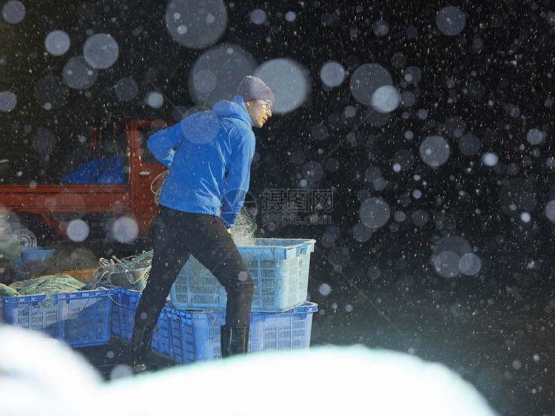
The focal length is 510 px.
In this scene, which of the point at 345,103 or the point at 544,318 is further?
the point at 345,103

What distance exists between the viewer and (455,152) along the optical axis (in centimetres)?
1336

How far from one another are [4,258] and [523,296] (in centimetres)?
715

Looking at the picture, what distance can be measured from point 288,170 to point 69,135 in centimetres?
804

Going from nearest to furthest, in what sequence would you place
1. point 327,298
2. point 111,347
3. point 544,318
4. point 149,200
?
point 111,347, point 544,318, point 327,298, point 149,200

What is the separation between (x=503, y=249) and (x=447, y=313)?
6011 mm

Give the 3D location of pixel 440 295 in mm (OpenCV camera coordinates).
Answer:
(2157, 1154, 6791)

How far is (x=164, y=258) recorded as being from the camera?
3297 mm

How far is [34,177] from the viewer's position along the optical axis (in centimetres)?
1727

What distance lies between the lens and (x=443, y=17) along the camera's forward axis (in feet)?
36.6

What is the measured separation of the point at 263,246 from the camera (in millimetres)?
3595

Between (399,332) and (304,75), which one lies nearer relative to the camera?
(399,332)

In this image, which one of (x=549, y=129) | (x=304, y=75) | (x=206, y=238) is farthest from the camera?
(x=304, y=75)

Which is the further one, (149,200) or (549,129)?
(549,129)

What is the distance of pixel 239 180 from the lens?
322 cm

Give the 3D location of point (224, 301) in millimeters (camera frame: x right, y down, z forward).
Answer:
(-381, 673, 3677)

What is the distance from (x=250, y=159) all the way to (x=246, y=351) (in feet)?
4.04

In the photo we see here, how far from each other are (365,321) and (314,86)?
9832 mm

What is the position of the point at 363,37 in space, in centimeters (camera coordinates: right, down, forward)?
(217, -432, 1303)

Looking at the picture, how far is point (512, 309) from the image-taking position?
19.7ft

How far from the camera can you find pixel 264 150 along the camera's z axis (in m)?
14.7

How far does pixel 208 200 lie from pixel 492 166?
1131 centimetres

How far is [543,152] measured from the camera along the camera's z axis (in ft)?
39.5
